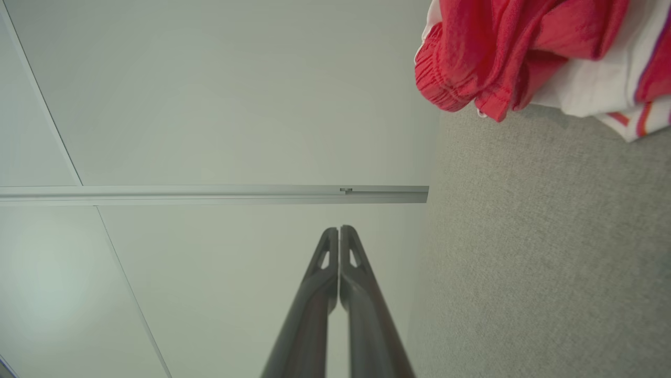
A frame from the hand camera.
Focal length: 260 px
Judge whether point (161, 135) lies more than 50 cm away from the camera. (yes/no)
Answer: Yes
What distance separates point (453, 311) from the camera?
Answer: ~29.4 cm
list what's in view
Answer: Gripper fingers, red and white clothing, a grey carpet-like surface, pale wall panels and a metal strip between them.
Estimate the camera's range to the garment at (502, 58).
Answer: ~13.1 cm
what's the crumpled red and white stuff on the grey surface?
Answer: It's crumpled fabric that looks like clothing.
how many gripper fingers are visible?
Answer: Two
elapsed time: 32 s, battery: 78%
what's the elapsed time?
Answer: 32 s
